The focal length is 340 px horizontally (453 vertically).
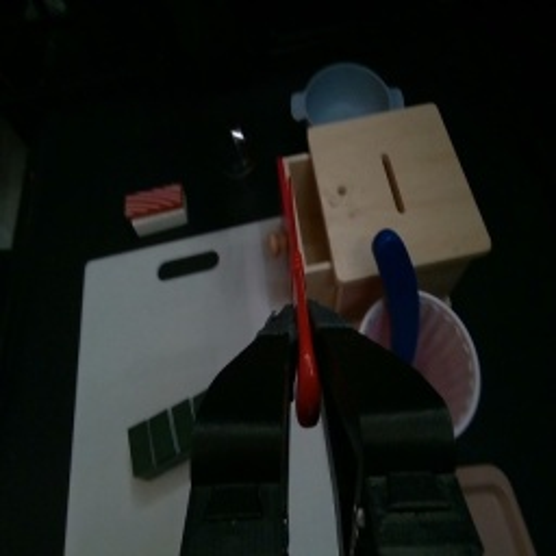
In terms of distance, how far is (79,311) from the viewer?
41.9cm

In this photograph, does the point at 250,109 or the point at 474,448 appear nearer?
the point at 474,448

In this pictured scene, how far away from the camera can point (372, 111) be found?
18.77 inches

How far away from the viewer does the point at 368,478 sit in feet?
0.231

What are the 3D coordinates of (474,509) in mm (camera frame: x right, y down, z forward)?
(192, 170, 332)

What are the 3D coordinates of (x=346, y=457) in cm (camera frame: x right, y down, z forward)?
(2.0, 4.1, 10.3)

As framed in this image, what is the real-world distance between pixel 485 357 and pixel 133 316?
1.370ft

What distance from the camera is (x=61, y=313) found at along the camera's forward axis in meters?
0.418

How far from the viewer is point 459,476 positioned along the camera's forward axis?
33.7 centimetres

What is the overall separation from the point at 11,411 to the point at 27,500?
0.259ft

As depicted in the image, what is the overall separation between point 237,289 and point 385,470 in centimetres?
36.3

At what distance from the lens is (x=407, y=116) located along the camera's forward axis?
369 millimetres

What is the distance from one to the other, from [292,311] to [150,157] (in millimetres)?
442

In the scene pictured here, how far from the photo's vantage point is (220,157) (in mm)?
497

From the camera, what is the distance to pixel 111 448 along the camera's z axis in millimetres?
362

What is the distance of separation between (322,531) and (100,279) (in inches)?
13.56

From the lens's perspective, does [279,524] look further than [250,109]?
No

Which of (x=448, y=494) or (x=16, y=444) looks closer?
(x=448, y=494)

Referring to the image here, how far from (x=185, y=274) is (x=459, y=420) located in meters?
0.322

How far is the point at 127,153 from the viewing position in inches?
19.89

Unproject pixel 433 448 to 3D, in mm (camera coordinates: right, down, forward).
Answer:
(32, 26, 70)

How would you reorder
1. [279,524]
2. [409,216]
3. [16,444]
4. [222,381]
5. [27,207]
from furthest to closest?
[27,207] > [16,444] > [409,216] > [222,381] > [279,524]

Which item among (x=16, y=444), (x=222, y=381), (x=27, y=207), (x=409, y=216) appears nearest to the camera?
(x=222, y=381)
